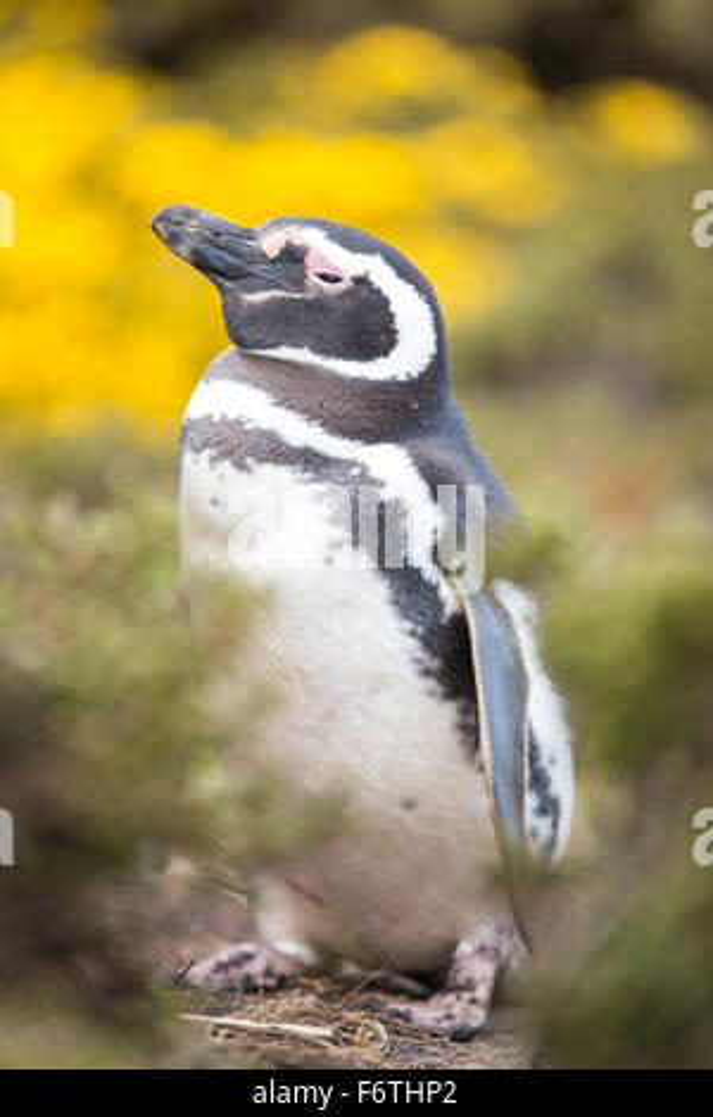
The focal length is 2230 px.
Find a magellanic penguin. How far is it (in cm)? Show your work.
Position in the image: (367, 628)
Edge pixels: (288, 222), (452, 1035)
Apparent size = √((452 - 288)² + (1035 - 222)²) = 829 px
True size ≈ 48.0 cm
Depth = focal length × true size / apparent size = 2230 × 48.0 / 829 = 129.1 cm
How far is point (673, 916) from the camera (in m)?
1.08
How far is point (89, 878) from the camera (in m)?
1.00
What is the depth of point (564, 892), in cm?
115.0
